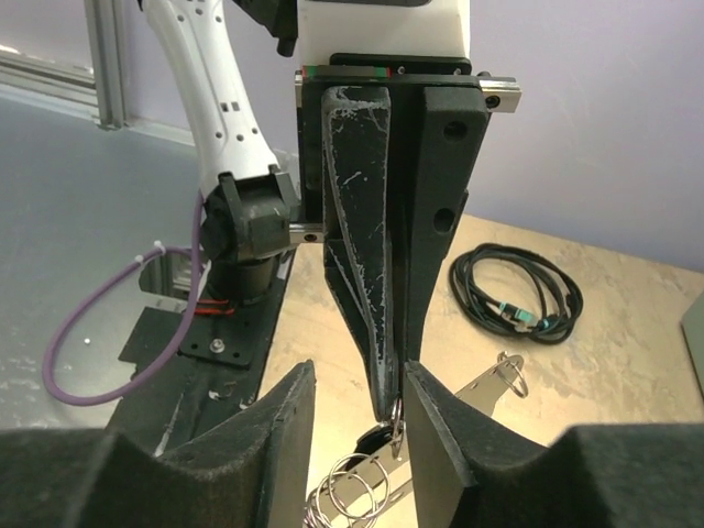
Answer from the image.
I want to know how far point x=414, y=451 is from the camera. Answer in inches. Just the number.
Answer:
4.5
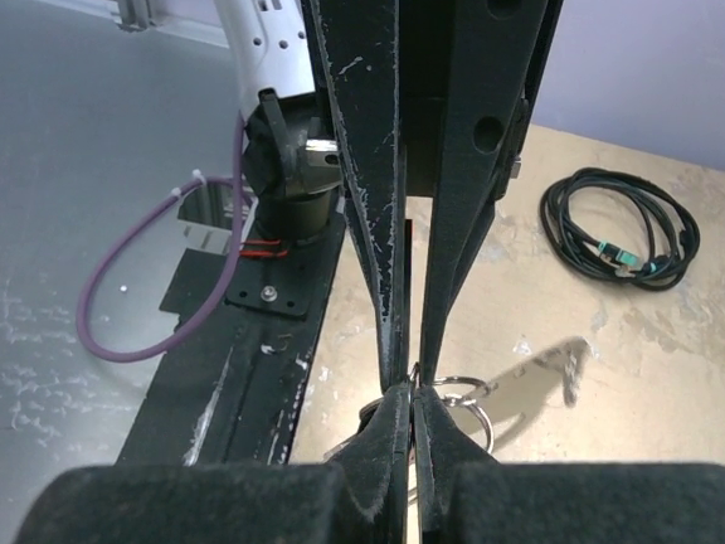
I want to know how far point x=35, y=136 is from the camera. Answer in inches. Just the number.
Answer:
21.9
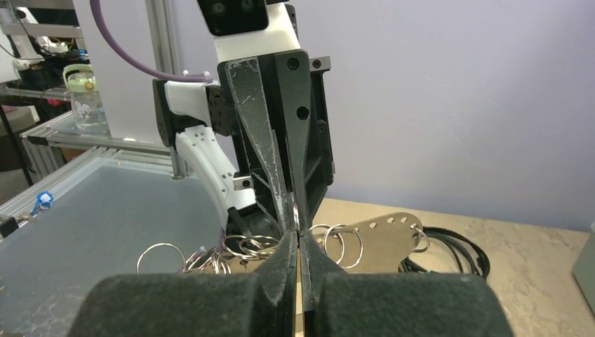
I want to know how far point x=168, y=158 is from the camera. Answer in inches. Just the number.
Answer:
32.9
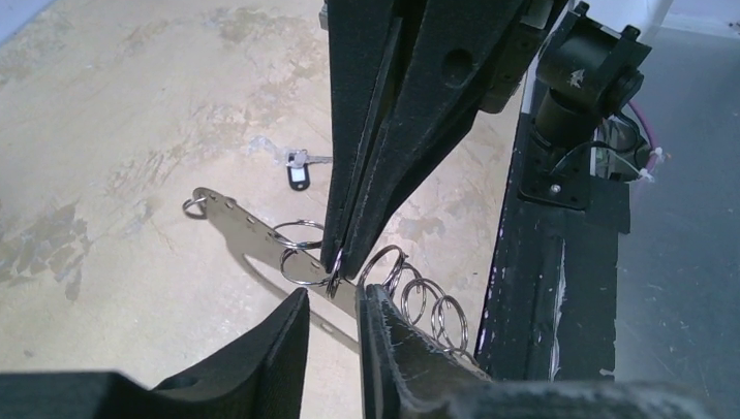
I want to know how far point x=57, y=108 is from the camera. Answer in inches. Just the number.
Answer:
21.3
